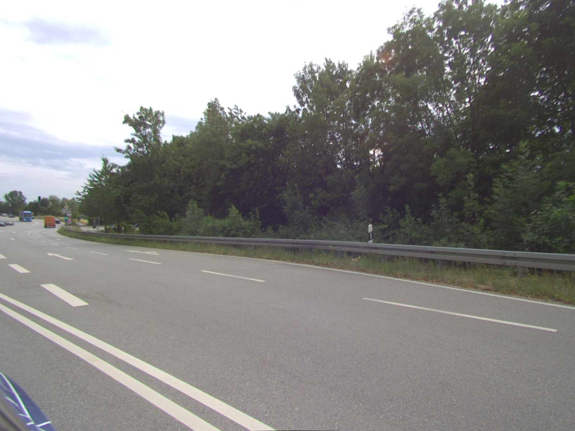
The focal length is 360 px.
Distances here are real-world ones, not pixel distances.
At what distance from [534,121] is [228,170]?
20.0m

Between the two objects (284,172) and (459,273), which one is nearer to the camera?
(459,273)

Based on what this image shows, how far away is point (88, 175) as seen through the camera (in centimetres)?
4497

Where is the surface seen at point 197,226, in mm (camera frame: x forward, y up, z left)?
(23267, -712, 5780)

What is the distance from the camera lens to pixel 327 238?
47.2ft

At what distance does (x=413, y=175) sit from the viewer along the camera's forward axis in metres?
15.9

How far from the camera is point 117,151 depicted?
96.7 feet

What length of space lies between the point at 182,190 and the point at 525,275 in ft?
114

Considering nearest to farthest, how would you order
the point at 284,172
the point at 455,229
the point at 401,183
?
the point at 455,229, the point at 401,183, the point at 284,172

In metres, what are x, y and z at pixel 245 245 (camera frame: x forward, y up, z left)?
(17.54, -1.41, 2.06)

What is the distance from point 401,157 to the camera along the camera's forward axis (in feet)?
53.1

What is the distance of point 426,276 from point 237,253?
9.59m

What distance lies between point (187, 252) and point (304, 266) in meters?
9.16

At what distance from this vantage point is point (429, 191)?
18.5 metres

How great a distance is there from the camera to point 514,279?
7.56 meters

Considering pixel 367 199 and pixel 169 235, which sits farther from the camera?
pixel 169 235

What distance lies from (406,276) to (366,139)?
41.1 ft

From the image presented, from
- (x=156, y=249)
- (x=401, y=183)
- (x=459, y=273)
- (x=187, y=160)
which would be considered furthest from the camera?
(x=187, y=160)

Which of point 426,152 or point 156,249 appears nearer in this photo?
point 426,152

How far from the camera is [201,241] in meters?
19.9

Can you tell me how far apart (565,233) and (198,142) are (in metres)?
27.1

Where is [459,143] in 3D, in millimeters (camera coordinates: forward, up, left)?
(14485, 2864, -7059)

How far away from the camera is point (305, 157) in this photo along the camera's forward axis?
25.2 meters
